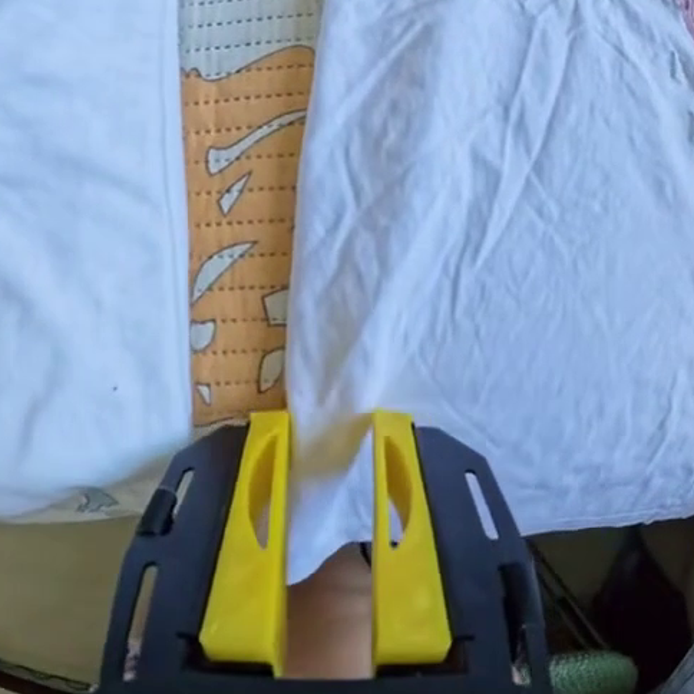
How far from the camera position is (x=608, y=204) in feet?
0.547

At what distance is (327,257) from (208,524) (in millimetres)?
107

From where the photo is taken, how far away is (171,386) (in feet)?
0.420

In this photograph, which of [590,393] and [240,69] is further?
[590,393]

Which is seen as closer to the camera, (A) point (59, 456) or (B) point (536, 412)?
(A) point (59, 456)

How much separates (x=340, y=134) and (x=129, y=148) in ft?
0.257

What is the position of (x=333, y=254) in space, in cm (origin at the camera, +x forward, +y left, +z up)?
(15.4, 0.5, 3.6)

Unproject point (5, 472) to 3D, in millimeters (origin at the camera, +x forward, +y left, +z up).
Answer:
(95, 109, -36)

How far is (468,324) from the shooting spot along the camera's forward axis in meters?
0.173

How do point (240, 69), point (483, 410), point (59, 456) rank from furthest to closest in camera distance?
point (483, 410), point (240, 69), point (59, 456)

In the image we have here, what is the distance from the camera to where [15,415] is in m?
0.097

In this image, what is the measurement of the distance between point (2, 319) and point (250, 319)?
3.66 inches

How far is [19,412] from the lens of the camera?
97mm

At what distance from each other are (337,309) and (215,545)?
102mm

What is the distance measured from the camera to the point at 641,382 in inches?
7.39

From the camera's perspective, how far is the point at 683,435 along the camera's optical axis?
0.657 ft

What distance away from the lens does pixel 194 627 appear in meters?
0.055

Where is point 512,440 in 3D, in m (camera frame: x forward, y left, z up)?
(0.188, -0.083, -0.045)

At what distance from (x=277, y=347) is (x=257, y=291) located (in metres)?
0.024

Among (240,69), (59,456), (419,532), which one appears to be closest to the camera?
(419,532)

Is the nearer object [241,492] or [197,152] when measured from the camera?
[241,492]

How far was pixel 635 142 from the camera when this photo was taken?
16.2 cm

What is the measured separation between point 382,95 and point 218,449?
145 mm
